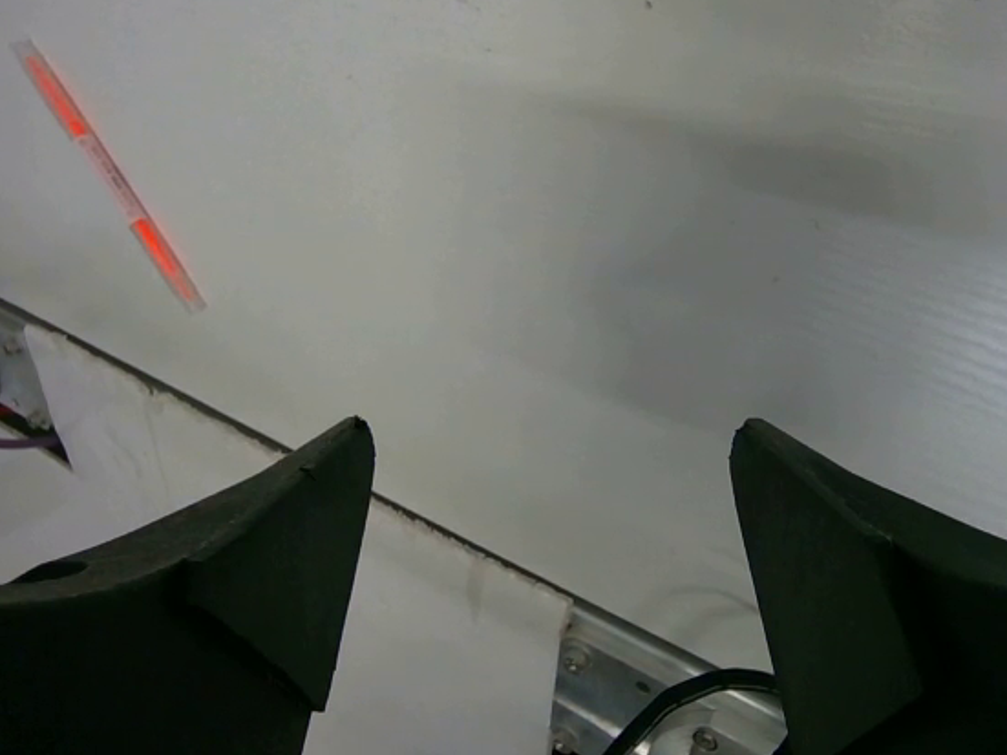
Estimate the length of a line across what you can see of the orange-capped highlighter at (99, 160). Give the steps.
Physical size: about 15.6 cm
Edges: (19, 42), (200, 310)
Size in pixels = sqrt((200 - 19)^2 + (310 - 42)^2) = 323 px
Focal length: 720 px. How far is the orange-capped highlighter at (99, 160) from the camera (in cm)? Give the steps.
Distance from the camera = focal length * physical size / size in pixels = 720 * 15.6 / 323 = 34.8 cm
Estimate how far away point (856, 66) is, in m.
0.179
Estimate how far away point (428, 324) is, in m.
0.289
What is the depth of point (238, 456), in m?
0.399
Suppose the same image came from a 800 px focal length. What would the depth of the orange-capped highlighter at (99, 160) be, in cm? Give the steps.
Distance from the camera = focal length * physical size / size in pixels = 800 * 15.6 / 323 = 38.6 cm
